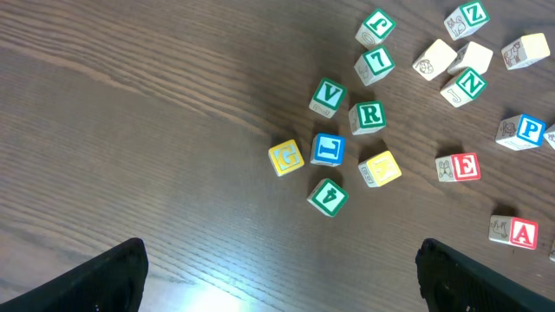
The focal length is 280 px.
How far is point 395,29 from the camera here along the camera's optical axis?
363 mm

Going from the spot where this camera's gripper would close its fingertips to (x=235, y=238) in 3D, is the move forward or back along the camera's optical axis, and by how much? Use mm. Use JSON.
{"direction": "forward", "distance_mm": 222}

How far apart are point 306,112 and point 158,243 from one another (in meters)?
0.228

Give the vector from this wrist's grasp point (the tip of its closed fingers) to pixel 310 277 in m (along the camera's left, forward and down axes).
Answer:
(-0.035, 0.220, 0.102)

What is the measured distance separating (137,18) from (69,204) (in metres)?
0.238

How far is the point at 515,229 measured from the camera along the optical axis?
0.303 m

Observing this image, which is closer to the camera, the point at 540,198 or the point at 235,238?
the point at 235,238

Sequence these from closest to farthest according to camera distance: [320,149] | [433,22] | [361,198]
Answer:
1. [320,149]
2. [361,198]
3. [433,22]

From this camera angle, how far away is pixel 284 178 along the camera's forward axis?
329mm

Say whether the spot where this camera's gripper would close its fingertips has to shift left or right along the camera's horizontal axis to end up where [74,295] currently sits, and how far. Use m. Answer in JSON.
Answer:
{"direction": "left", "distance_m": 0.046}

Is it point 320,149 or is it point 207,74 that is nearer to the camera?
point 320,149

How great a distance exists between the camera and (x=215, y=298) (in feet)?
1.010

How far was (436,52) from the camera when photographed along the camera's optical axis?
0.326 m

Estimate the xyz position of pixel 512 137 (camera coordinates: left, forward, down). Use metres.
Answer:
(-0.269, 0.321, -0.022)

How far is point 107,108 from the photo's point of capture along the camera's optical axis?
0.332 meters

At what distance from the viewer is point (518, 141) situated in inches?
12.73

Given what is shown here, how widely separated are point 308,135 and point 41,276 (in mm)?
334

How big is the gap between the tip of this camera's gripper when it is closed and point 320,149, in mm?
218

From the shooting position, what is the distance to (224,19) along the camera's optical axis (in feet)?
1.163

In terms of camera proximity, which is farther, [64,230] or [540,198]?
[540,198]

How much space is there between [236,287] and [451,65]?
0.373m

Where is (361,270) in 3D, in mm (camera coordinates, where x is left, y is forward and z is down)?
(-93, 319, 130)

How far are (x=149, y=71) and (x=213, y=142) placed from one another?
0.119m

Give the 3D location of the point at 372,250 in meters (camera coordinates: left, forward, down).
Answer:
(-0.107, 0.323, 0.108)

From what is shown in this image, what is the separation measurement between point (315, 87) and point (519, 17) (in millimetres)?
295

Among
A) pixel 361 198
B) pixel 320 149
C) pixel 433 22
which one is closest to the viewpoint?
pixel 320 149

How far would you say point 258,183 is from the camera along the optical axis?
32.8 centimetres
